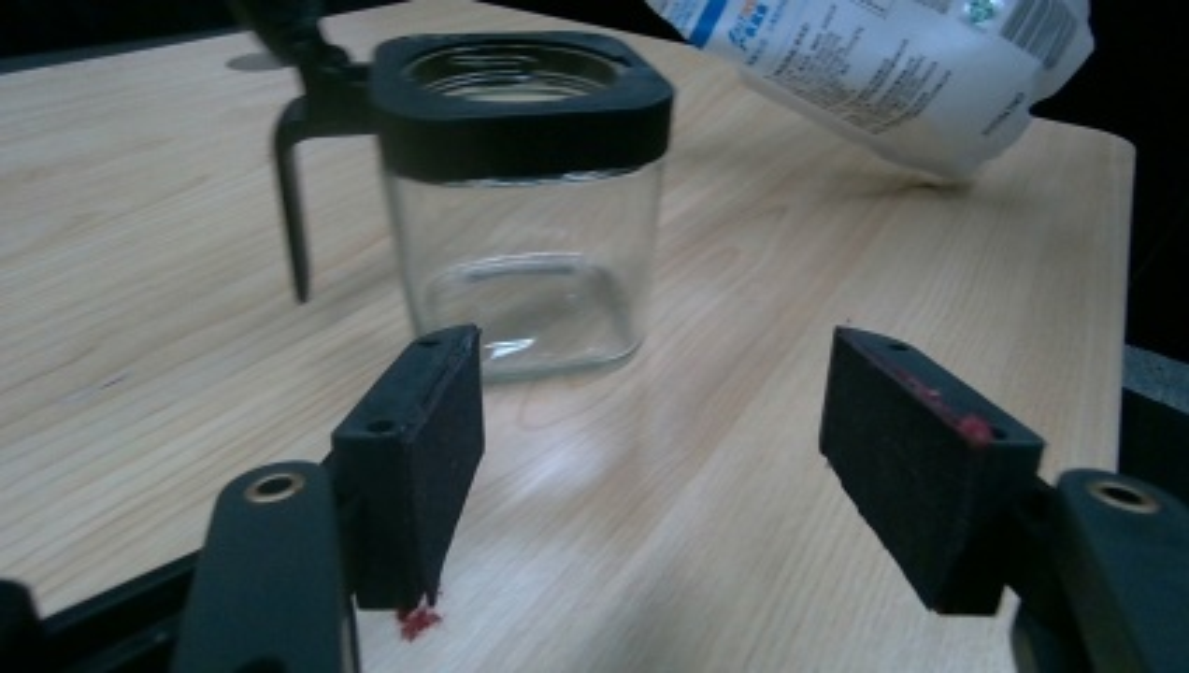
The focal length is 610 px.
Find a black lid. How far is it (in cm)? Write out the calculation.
Location: (497, 105)
Edge pixels: (374, 110), (671, 102)
Size in pixels = √((671 - 374)² + (110 - 102)²) = 297 px
Actual size ≈ 6.7 cm
Depth = focal length · actual size / size in pixels = 610 · 6.7 / 297 = 13.8 cm
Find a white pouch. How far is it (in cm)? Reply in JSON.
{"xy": [918, 77], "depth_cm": 24.7}
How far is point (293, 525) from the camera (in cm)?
6.1
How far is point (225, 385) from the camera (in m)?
0.179
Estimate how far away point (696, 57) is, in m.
0.473
